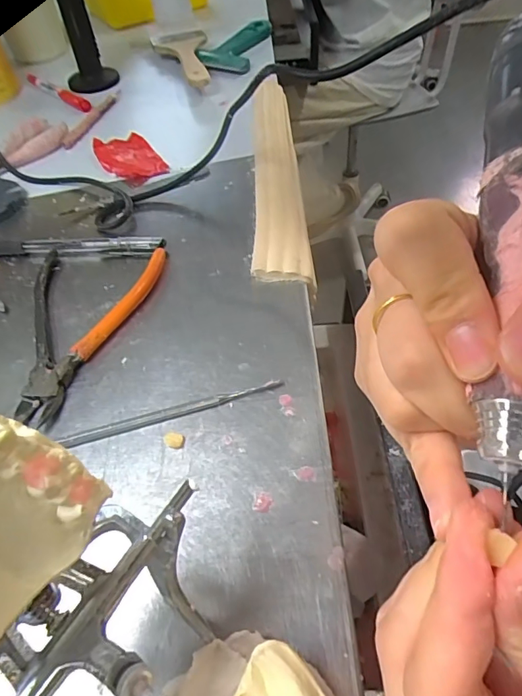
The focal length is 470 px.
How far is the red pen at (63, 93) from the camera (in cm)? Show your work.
Edge pixels: (27, 75), (91, 109)
Real size across the line of sight ≈ 8.5 cm
Apparent size = √((91 − 27)² + (109 − 75)²) = 72 px
Depth = focal length × real size ÷ apparent size = 470 × 8.5 ÷ 72 = 55.5 cm
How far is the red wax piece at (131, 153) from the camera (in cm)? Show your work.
Edge pixels: (92, 139), (170, 170)
Real size across the line of sight ≈ 7.8 cm
Apparent size = √((170 − 92)² + (170 − 139)²) = 84 px
Depth = focal length × real size ÷ apparent size = 470 × 7.8 ÷ 84 = 43.6 cm
